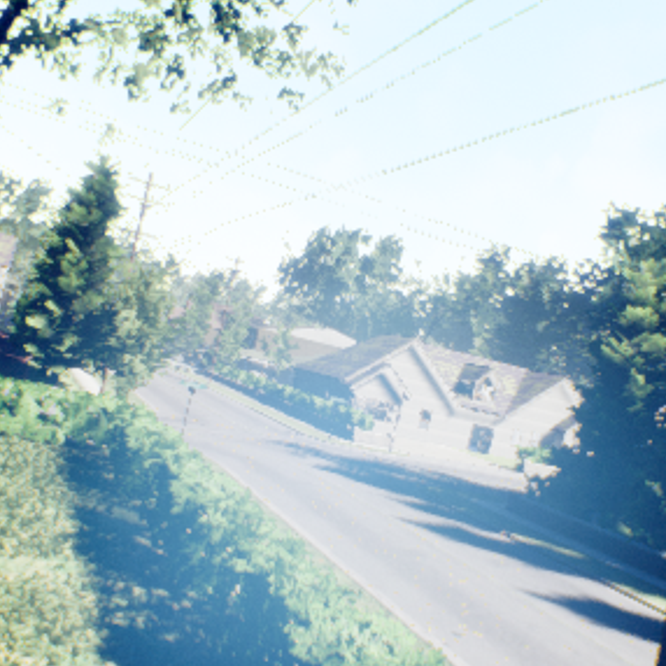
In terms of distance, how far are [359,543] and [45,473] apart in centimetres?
811

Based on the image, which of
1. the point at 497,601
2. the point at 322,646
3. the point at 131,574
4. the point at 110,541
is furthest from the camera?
the point at 497,601

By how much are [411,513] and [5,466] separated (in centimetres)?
1288

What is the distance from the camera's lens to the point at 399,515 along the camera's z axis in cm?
2417

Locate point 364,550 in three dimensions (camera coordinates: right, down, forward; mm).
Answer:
(804, 5503, 18403)

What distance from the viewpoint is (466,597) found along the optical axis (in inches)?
635

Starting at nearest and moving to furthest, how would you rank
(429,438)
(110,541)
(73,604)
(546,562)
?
(73,604), (110,541), (546,562), (429,438)

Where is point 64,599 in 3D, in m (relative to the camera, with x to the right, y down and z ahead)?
(-3.98, 3.99, 10.98)

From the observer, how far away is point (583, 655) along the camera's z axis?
13839 millimetres

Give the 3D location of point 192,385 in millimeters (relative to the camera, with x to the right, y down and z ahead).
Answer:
(-5163, 2024, 27532)

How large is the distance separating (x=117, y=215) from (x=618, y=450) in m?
27.5

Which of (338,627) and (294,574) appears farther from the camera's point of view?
(294,574)

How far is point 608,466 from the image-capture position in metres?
27.4

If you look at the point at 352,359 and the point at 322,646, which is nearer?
the point at 322,646

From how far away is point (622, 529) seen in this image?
2667cm

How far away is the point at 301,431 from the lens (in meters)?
43.6

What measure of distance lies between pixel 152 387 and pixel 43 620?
141ft

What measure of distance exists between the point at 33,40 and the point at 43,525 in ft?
38.0

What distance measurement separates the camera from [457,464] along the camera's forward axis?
149 feet

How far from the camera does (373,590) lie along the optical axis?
15200 mm

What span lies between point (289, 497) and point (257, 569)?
46.5 feet

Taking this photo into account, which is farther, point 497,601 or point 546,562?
point 546,562

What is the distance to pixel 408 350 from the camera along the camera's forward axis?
5749cm
